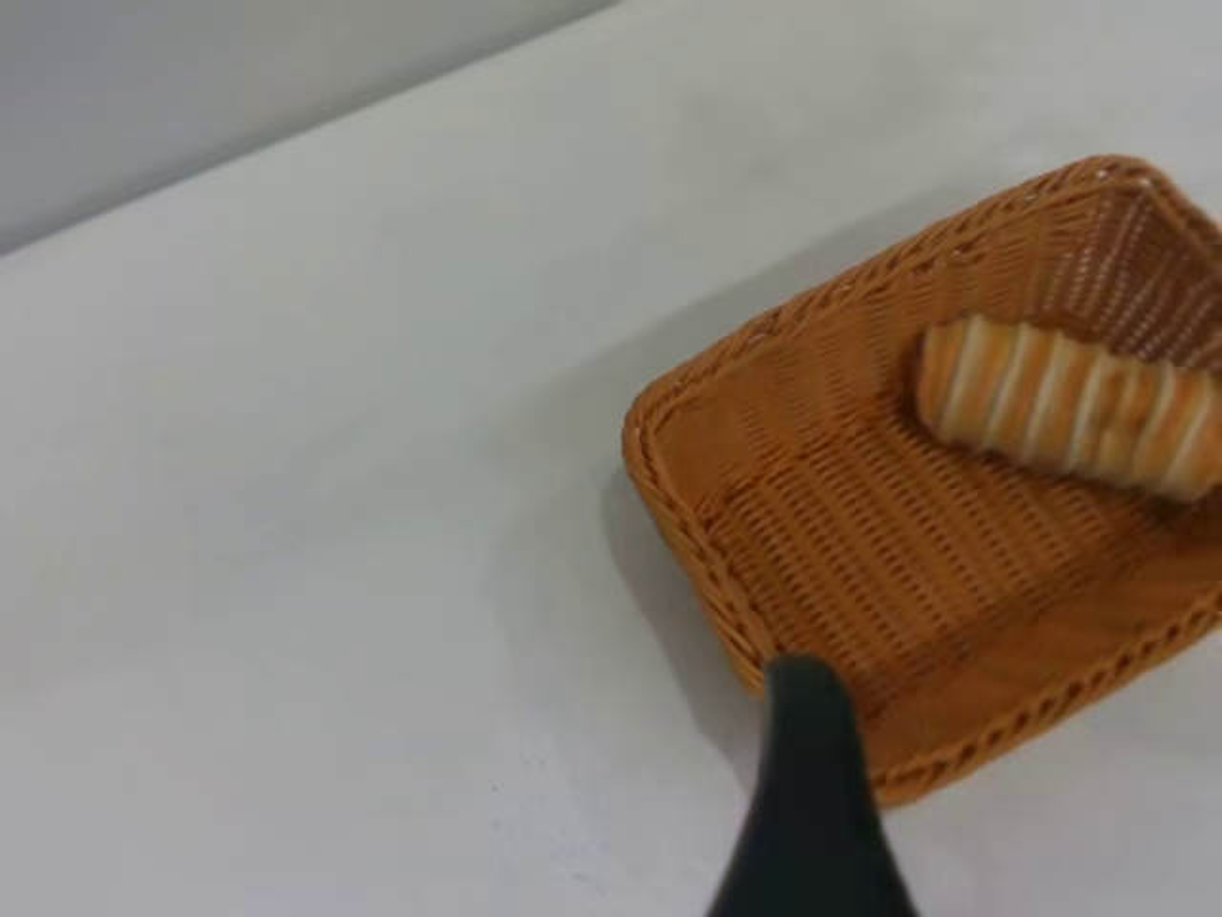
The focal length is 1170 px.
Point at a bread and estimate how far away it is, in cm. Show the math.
Position in the image: (1024, 392)
Edges: (1056, 473), (1088, 345)
Size in pixels = √((1088 − 1056)² + (473 − 345)²) = 132 px
Actual size ≈ 6.0 cm
Distance from the camera = focal length × actual size / size in pixels = 1170 × 6.0 / 132 = 53.2 cm
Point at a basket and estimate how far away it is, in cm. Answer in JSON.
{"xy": [978, 593], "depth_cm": 54.6}
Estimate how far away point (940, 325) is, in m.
0.571
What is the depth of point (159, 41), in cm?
59.1
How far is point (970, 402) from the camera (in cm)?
53.5
